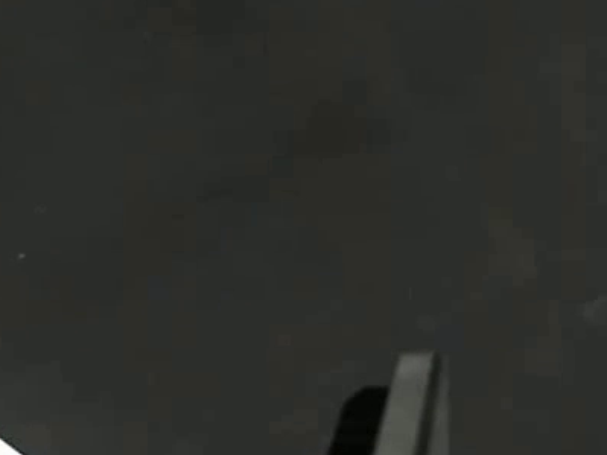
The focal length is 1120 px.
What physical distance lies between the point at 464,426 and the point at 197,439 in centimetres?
8.4

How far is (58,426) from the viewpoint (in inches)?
14.24

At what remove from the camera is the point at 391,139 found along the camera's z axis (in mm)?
298

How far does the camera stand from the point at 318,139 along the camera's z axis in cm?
30.0

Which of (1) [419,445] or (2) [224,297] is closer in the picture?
(1) [419,445]

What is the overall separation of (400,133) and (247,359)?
0.293 ft

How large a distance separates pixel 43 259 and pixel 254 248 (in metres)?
0.057

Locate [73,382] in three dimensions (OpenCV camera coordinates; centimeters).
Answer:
(-6.6, 4.7, 35.1)

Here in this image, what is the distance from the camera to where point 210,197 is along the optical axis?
0.312 m

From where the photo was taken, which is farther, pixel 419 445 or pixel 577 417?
pixel 577 417

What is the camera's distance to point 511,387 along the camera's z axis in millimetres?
341

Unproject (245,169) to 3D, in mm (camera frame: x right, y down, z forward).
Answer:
(-14, -15, 306)

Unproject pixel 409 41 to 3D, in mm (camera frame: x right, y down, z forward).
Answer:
(27, -47, 283)

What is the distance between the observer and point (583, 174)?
299 millimetres

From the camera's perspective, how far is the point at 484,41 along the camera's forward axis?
0.281 m

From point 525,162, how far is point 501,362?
0.071m

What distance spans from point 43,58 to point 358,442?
7.32 inches

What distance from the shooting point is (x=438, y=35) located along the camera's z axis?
28.1 centimetres

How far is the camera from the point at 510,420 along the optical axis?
349 mm

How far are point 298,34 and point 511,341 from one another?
114 mm
